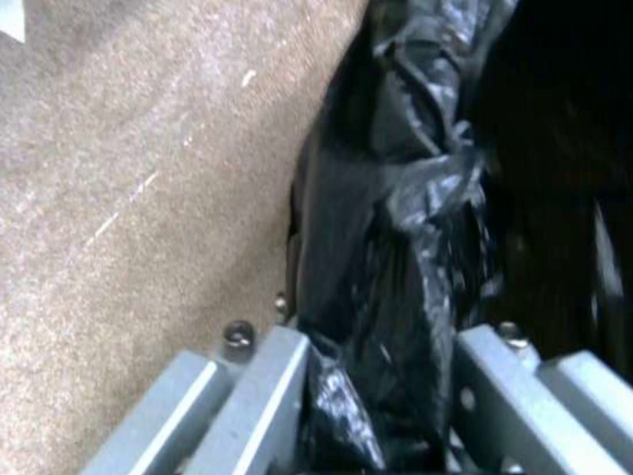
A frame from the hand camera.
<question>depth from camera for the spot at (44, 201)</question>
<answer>28.2 centimeters</answer>
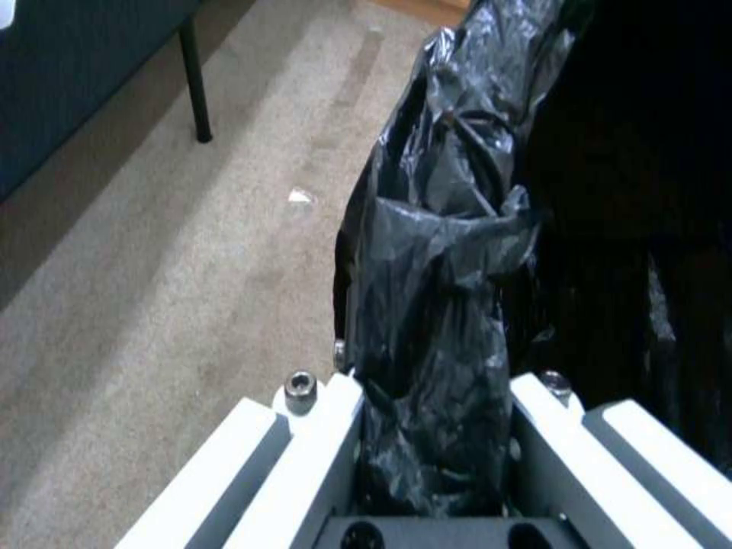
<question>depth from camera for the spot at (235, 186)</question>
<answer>65.8 centimeters</answer>
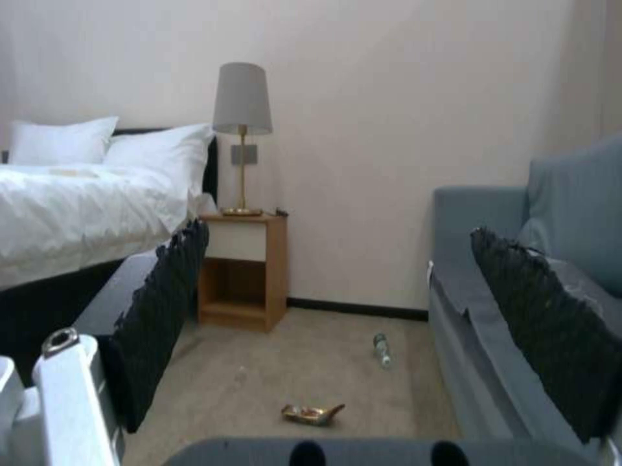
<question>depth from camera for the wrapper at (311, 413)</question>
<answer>99.7 centimeters</answer>
